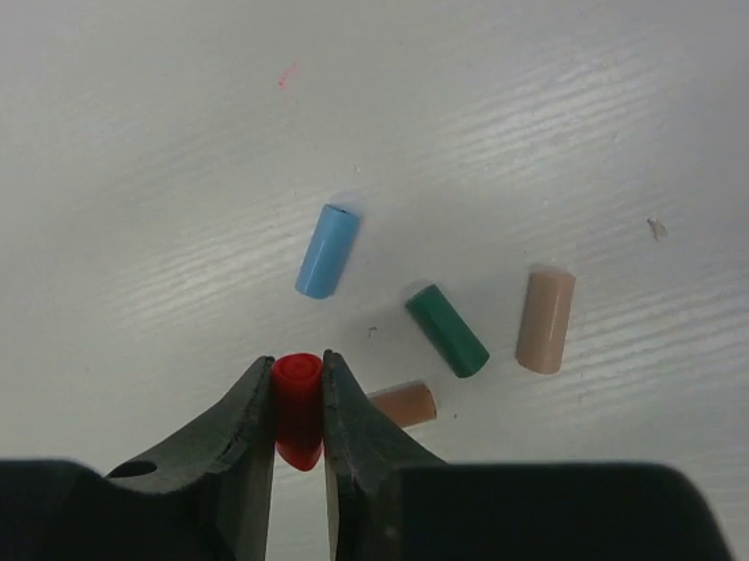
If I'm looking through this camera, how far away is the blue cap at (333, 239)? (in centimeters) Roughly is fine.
That's 17 centimeters.
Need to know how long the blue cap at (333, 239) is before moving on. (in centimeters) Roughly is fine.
Approximately 3 centimeters.
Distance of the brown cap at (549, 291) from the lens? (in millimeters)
That's 161 millimeters.
